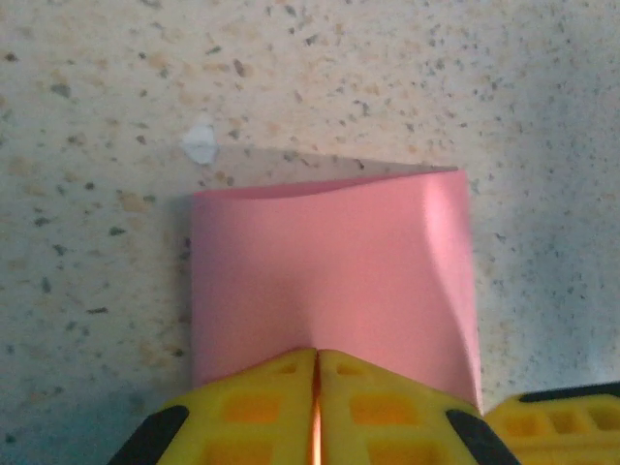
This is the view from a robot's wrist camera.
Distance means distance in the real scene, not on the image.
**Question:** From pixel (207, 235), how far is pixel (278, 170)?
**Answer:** 2.3 centimeters.

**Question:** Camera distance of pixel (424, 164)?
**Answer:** 11.6 centimeters.

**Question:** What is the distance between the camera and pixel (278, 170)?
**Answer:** 8.9 centimeters.

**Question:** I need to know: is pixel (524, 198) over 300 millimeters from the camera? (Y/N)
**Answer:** N.

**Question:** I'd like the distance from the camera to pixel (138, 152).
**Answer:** 7.3 centimeters.

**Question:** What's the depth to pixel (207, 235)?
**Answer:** 8.0 centimeters.

